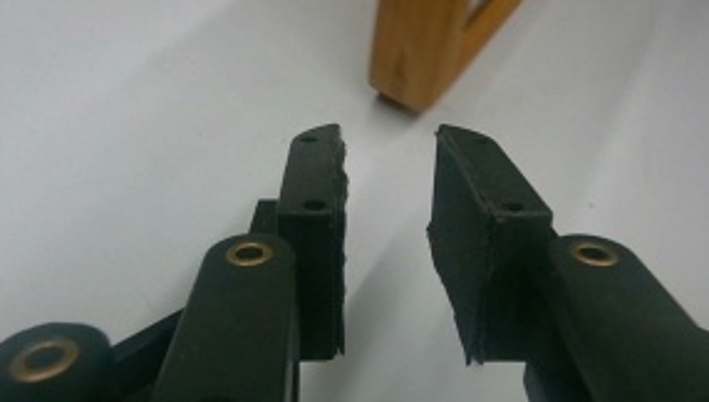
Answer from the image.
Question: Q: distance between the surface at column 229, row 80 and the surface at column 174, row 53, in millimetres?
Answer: 20 mm.

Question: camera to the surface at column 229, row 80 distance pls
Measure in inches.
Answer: 7 in.

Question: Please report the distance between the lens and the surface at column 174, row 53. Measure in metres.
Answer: 0.17 m.

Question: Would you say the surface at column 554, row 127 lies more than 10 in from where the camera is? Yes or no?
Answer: No.

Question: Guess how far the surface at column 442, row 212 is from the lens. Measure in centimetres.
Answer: 10 cm.

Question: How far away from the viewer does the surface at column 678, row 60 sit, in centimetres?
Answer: 21 cm.

